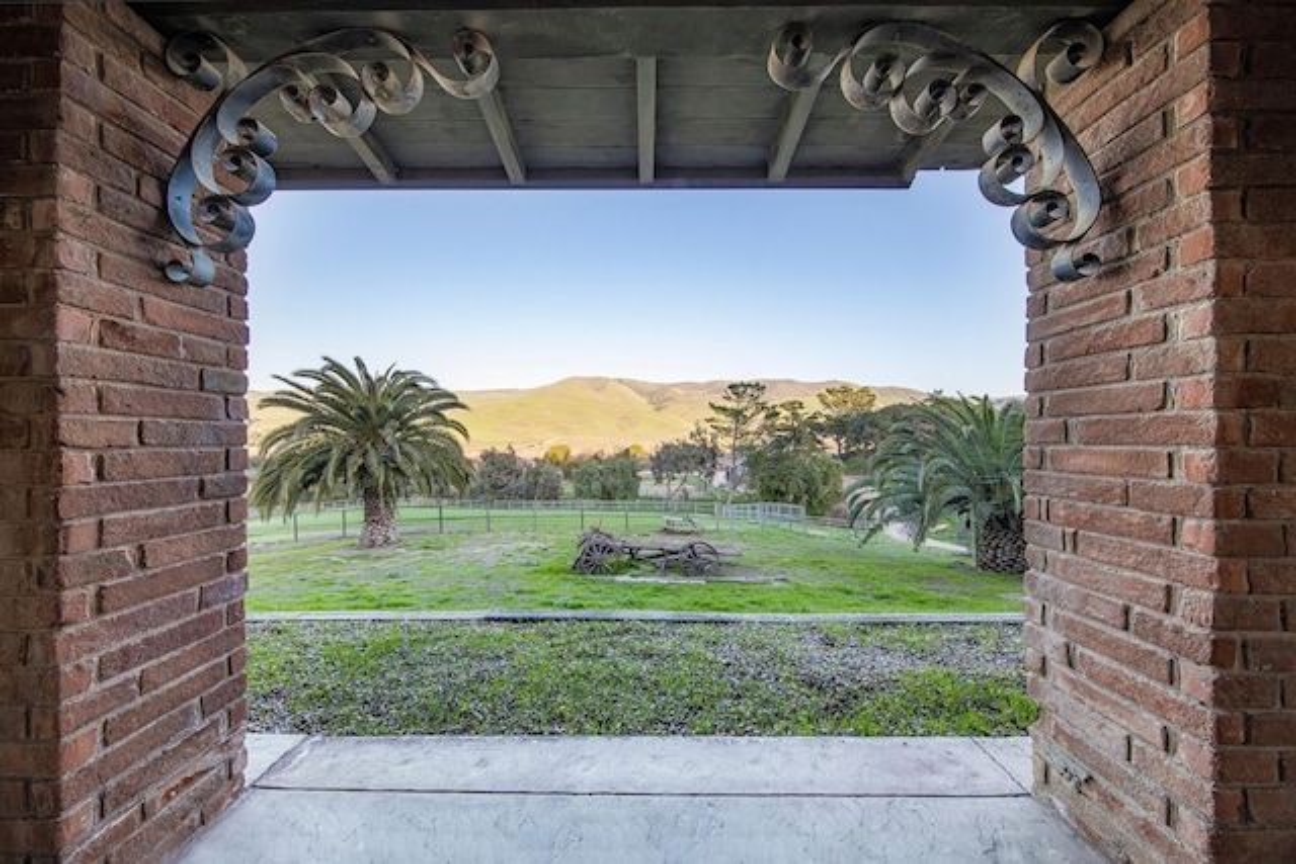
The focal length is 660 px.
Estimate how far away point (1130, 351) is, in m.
1.634
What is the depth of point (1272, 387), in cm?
151.9
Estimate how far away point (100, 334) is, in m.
1.600
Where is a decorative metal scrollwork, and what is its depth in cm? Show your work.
Pixel: (954, 98)
Opposite edges: (788, 25), (1100, 191)
Apparent size = sqrt((1100 - 788)^2 + (191 - 25)^2) = 353 px
Physical size: about 90.0 cm
Distance = focal length * physical size / apparent size = 660 * 90.0 / 353 = 168.3 cm
